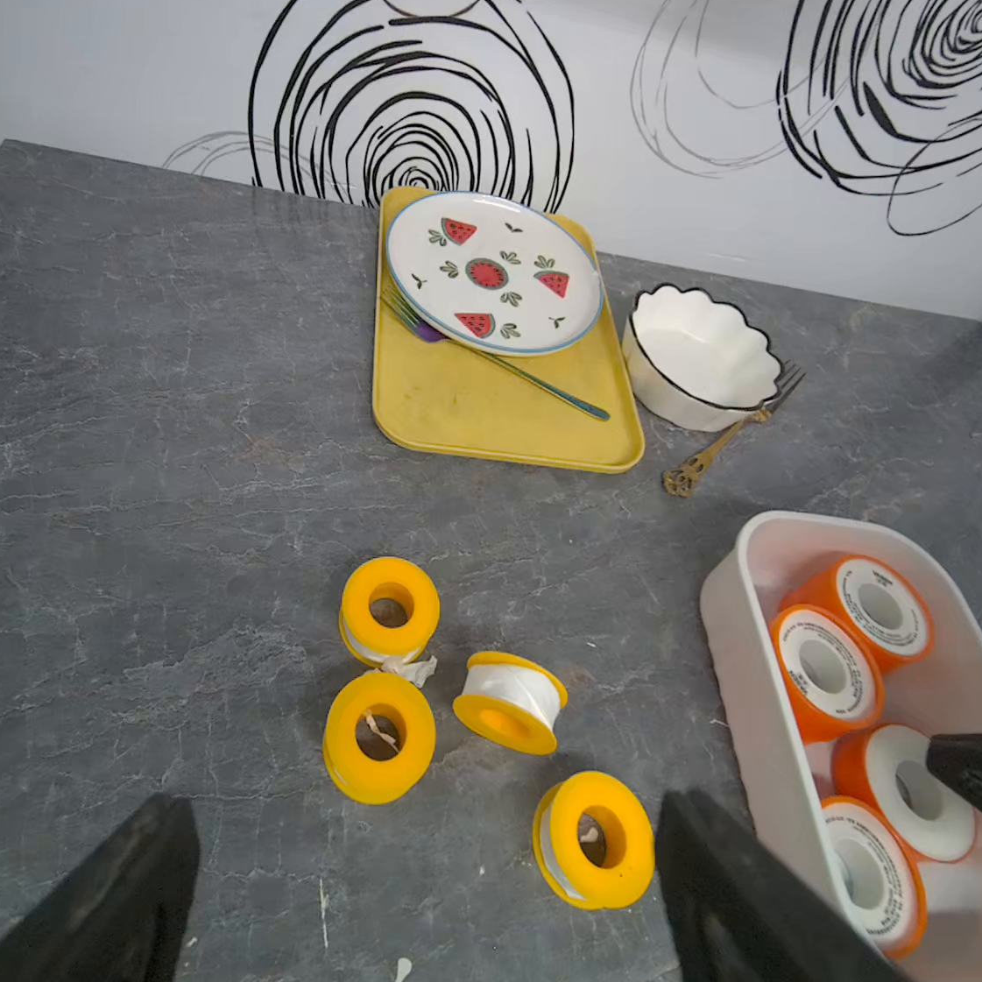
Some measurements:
- Suppose a check flags an error unless the orange sealing tape spool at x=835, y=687 sits right of the gripper from the camera's view. Would the check pass?
- Yes.
- Would it be wrong to say the orange sealing tape spool is in the right half of the picture?
- No.
